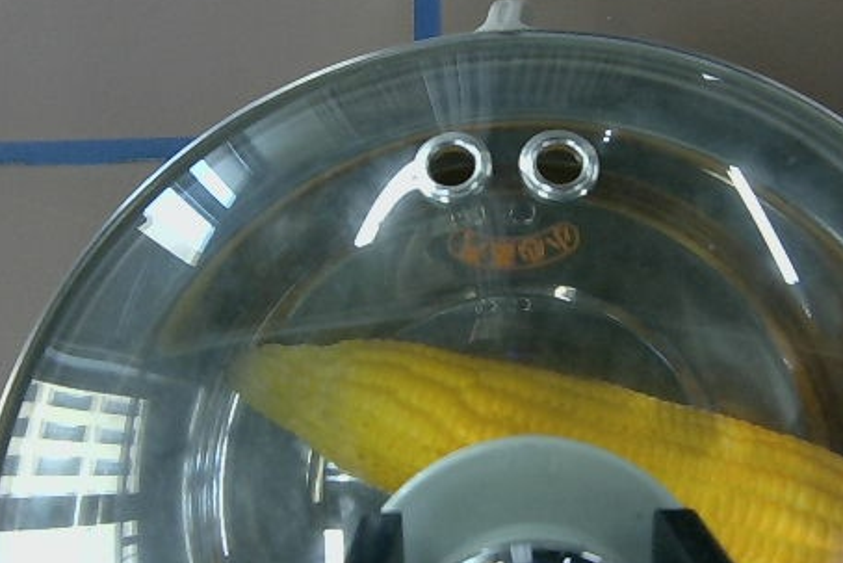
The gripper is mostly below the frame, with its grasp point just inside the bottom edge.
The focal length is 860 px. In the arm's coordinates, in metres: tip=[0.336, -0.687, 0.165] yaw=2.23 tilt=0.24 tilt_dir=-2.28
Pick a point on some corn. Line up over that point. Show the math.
Corn: at (381, 405)
Going straight down, the gripper lands at: (528, 556)
Error right in the image: about -0.037 m
Error up in the image: about 0.025 m
Image right, in the arm's axes = (cos(yaw), sin(yaw)) = (cos(2.23), sin(2.23)) = (-0.612, 0.790)
Image up, in the arm's axes = (-sin(yaw), cos(yaw)) = (-0.790, -0.612)
Move = error right * image right + error up * image up = -0.037 * (-0.612, 0.790) + 0.025 * (-0.790, -0.612) = (0.003, -0.045) m
Target = tip + move = (0.336, -0.687) + (0.003, -0.045) = (0.339, -0.732) m
Length of the move = sqrt(0.003^2 + (-0.045)^2) = 0.045 m
Already lined up (within 0.02 m)? 0.045 >= 0.02, so no
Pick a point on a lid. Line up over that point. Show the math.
Lid: at (604, 238)
Going straight down, the gripper lands at: (528, 556)
Error right in the image: about 0.027 m
Error up in the image: about 0.070 m
Image right, in the arm's axes = (cos(yaw), sin(yaw)) = (cos(2.23), sin(2.23)) = (-0.612, 0.790)
Image up, in the arm's axes = (-sin(yaw), cos(yaw)) = (-0.790, -0.612)
Move = error right * image right + error up * image up = 0.027 * (-0.612, 0.790) + 0.070 * (-0.790, -0.612) = (-0.072, -0.022) m
Target = tip + move = (0.336, -0.687) + (-0.072, -0.022) = (0.264, -0.709) m
Length of the move = sqrt((-0.072)^2 + (-0.022)^2) = 0.075 m
Already lined up (within 0.02 m)? 0.075 >= 0.02, so no
